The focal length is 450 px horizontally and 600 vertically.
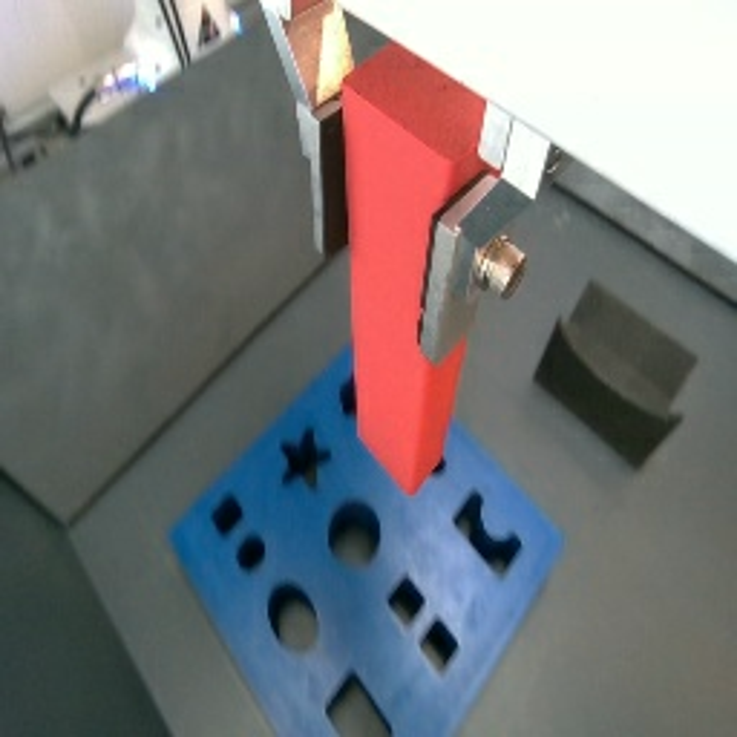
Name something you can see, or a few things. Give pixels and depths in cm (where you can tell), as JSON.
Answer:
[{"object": "fixture", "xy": [626, 367], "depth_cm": 47.9}, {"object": "board", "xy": [361, 565]}]

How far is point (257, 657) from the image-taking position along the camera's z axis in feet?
1.063

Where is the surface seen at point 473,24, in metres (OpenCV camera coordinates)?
(0.020, -0.047, 0.080)

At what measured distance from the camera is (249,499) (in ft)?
1.230

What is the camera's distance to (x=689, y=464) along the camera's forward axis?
43.9 cm

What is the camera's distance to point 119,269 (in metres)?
0.425

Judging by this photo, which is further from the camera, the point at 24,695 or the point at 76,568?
the point at 76,568

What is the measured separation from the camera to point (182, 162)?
17.70 inches

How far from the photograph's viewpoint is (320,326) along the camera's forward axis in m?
0.513

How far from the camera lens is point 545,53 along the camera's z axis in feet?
0.239

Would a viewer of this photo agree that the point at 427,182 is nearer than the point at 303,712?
Yes

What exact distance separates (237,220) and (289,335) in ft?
0.355

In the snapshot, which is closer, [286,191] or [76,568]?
[76,568]

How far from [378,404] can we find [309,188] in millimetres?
387

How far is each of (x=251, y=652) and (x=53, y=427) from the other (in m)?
0.242

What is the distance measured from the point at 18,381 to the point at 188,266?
0.166 metres

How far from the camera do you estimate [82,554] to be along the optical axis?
0.406 metres

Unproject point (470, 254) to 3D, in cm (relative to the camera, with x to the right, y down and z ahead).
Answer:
(2.8, -2.2, 11.4)
